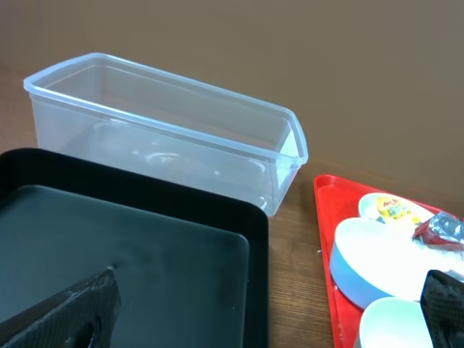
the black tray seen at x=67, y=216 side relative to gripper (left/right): Left
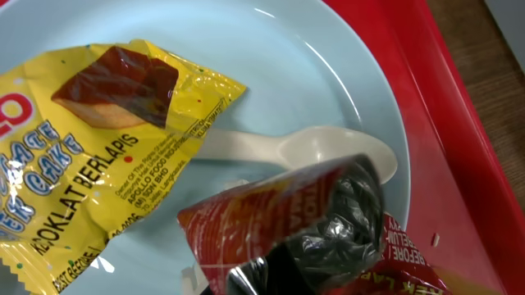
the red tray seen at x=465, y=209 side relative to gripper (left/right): Right
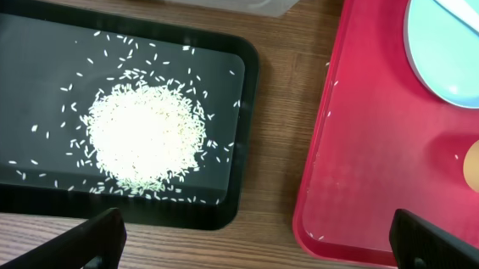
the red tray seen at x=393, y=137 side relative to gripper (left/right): Right
